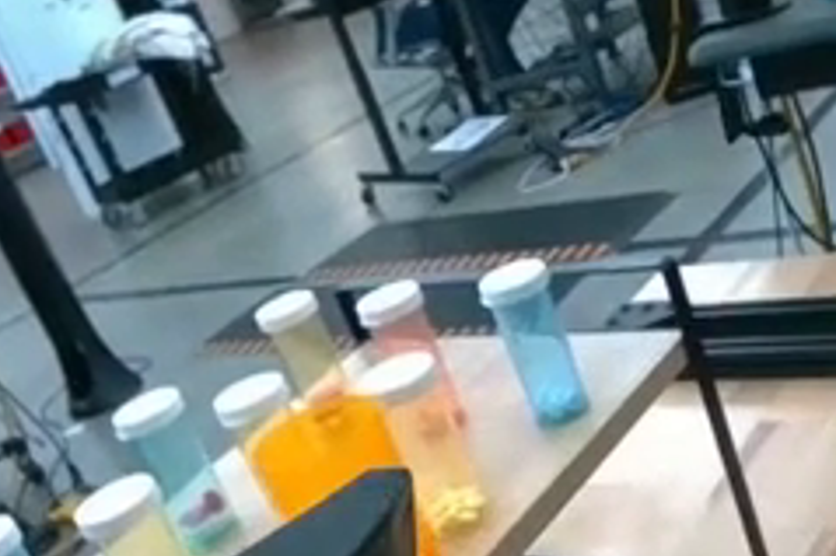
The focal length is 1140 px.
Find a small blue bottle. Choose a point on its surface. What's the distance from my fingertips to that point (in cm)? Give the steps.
Where the fingertips would meet: at (668, 519), depth ≈ 11.0 cm
Small blue bottle: at (519, 288), depth ≈ 42.4 cm
Forward = object depth − fingertip depth = 42.4 − 11.0 = 31.4 cm
Right of the fingertips ≈ -2.6 cm
Down from the fingertips ≈ -3.1 cm
Total distance = √(forward² + right² + down²) = √(31.4² + (-2.6)² + (-3.1)²) = 31.7 cm
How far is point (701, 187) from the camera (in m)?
3.599
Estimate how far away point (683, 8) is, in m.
4.462
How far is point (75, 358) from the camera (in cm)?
354.7
